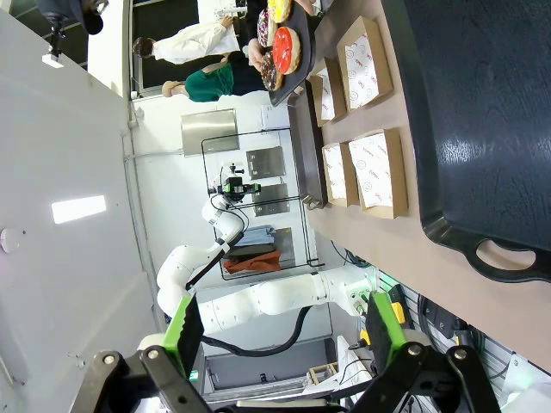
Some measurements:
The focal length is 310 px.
Q1. Of the two, pixel <99, 181> and pixel <254, 309>, which one is farther back?
A1. Pixel <99, 181> lies farther out.

Q2. What's the distance to pixel <142, 218> from the camera position?
A2. The camera is 165.7 inches from pixel <142, 218>.

Q3. Estimate how far from the lens pixel <302, 158> is.
A3. Close to 42.9 inches.

Q4. Which object, pixel <54, 261> or pixel <472, 95>, has more distance to the camera?
A4. That's pixel <54, 261>.

Q5. If you stretched a string from pixel <455, 79> straight to pixel <302, 158>, how long would it be?
A5. Around 31.7 inches, point to point.

Q6. does the camera sit more than 30 inches from pixel <455, 79>
A6. nope

Q7. Give an estimate of the distance between pixel <54, 261> and pixel <254, 309>.
A7. Around 79.6 inches.

